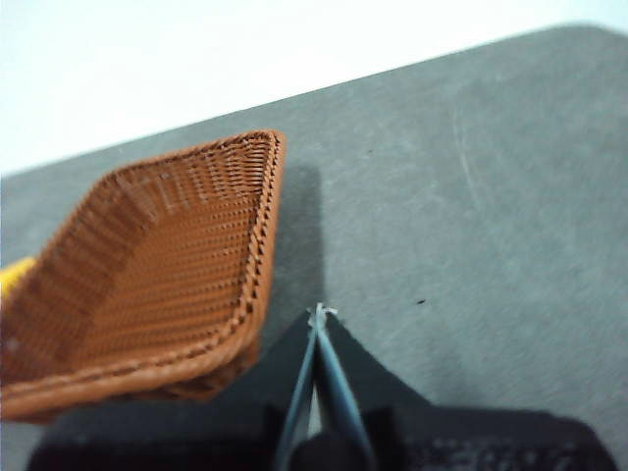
The wicker basket located at (140, 303) has a depth from the camera of 35 cm.
The lateral offset of the wicker basket located at (140, 303) from the gripper fingertips is 14 cm to the left.
